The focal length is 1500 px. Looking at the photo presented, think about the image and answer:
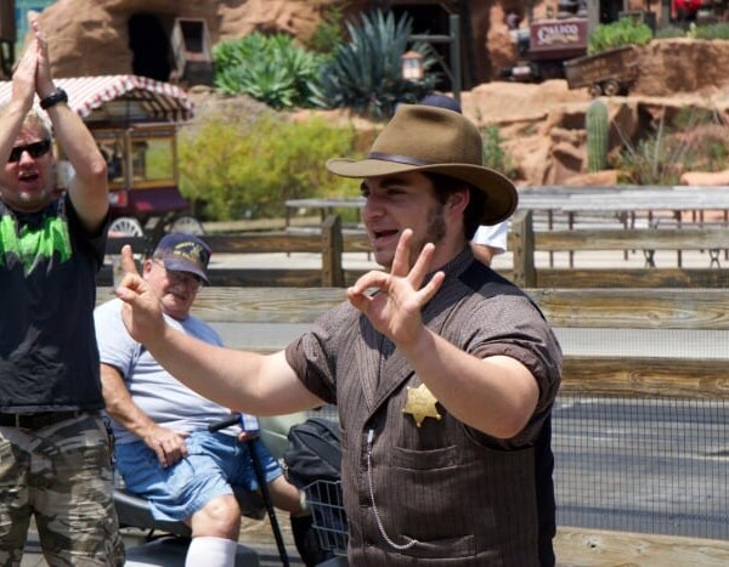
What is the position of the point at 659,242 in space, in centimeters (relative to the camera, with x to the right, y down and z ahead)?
(236, -33, 1204)

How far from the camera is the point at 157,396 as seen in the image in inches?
208

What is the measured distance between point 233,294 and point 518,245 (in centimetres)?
347

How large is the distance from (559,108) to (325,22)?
966cm

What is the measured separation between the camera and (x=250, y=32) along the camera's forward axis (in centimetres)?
3844

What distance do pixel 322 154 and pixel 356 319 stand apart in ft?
78.1

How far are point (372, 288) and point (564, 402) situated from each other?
4272 millimetres

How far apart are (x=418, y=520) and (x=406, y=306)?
1.79 ft

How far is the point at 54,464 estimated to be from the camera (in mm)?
4148

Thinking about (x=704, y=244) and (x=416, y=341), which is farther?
(x=704, y=244)

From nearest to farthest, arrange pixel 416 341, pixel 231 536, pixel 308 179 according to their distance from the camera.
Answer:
pixel 416 341, pixel 231 536, pixel 308 179

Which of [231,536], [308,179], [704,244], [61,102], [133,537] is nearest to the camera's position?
[61,102]

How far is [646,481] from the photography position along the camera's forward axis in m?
5.81

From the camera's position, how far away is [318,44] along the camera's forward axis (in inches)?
1490

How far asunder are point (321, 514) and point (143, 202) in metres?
17.0

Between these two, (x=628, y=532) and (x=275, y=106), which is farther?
(x=275, y=106)

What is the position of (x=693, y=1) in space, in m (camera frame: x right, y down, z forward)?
(7.72, -6.62, 35.28)

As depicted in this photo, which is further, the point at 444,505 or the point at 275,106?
the point at 275,106

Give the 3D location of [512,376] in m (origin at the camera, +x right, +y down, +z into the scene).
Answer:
(0.26, 0.16, 2.62)

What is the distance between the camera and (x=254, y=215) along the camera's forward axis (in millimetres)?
26547

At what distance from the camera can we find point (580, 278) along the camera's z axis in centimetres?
1139

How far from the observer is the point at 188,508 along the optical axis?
5039 mm

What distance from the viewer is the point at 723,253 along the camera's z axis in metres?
17.8
